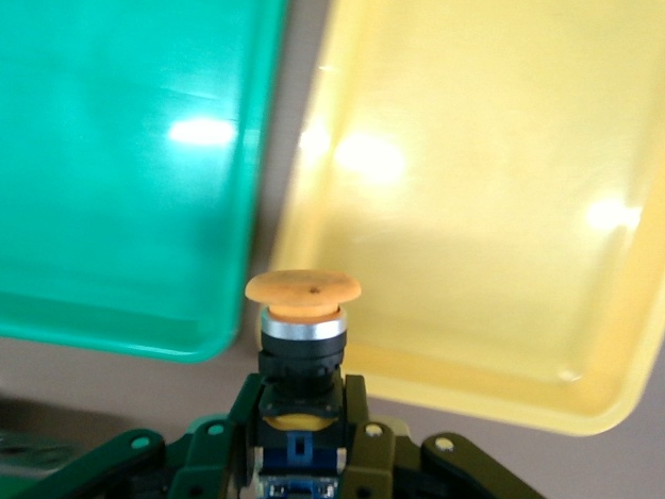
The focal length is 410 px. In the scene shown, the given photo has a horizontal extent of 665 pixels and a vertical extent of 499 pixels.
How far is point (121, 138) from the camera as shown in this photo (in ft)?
0.86

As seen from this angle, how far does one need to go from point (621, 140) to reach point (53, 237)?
390 millimetres

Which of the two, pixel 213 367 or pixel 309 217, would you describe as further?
pixel 213 367

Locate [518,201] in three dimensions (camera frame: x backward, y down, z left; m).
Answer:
(-0.284, -0.033, -0.129)

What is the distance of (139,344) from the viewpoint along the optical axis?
0.852ft

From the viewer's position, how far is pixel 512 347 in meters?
0.30

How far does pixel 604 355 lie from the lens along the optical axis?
0.984 ft

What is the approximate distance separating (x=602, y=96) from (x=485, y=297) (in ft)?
0.52

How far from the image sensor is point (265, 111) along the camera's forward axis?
0.803 feet

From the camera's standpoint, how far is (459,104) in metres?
0.27

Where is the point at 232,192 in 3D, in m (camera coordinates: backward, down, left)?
(-0.271, -0.038, 0.066)

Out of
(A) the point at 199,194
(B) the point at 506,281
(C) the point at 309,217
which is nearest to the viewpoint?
(C) the point at 309,217

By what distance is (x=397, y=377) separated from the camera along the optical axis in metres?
0.27

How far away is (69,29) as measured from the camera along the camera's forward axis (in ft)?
0.82

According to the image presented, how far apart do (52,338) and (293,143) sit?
0.20 metres

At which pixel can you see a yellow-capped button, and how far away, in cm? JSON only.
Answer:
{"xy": [302, 288], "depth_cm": 13.8}

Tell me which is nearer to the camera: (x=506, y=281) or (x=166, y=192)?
(x=166, y=192)

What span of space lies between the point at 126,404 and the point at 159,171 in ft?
0.54
